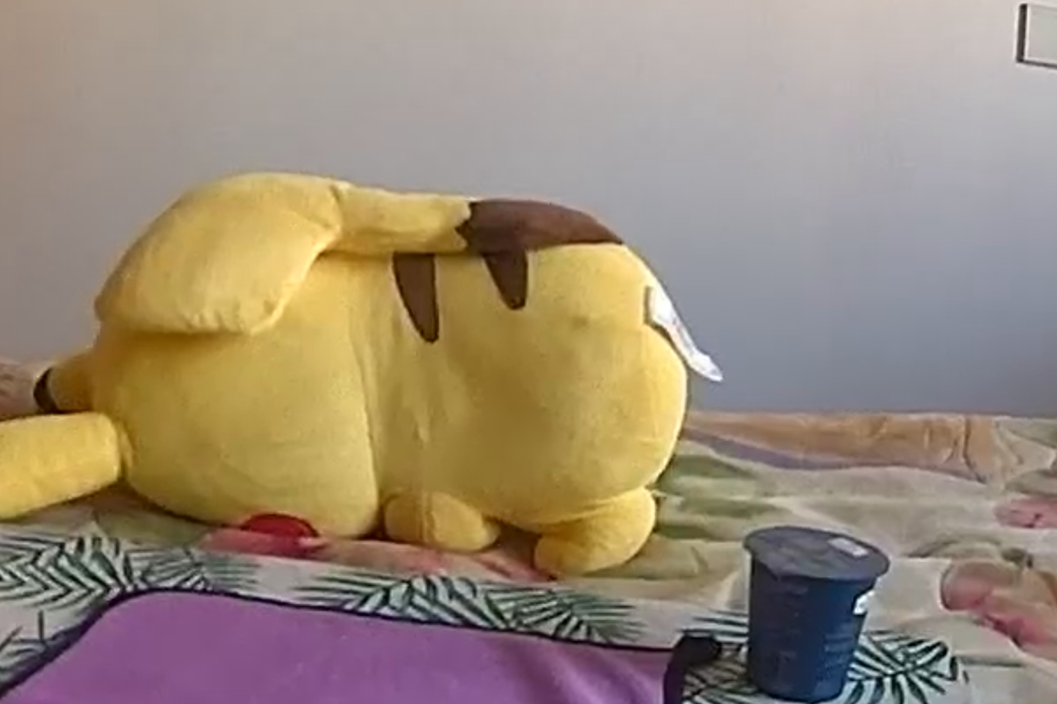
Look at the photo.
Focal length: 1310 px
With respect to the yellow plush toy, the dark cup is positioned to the right in the frame.
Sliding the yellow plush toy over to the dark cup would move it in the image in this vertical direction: down.
